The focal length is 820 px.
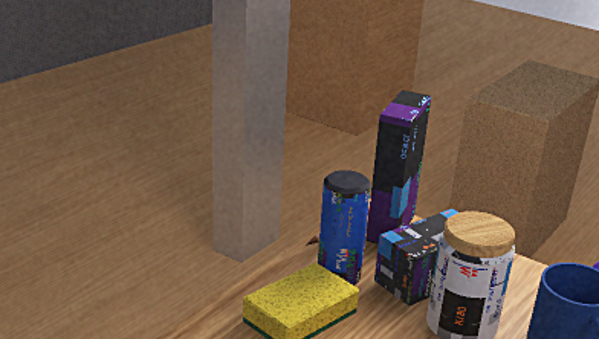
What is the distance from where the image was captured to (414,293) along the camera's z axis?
925mm

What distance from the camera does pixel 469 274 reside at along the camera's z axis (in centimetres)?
82.1

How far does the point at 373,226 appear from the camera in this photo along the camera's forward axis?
104.0 centimetres

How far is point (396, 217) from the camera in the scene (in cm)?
102.1

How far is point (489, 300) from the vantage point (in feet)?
2.745

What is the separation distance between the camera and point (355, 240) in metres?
0.924

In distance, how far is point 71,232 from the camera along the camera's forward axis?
8.800 feet

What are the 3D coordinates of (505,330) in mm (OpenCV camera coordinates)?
(232, 181, 897)

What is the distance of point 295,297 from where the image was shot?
0.880 meters

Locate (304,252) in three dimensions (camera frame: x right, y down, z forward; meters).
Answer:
(0.007, 0.105, 1.022)
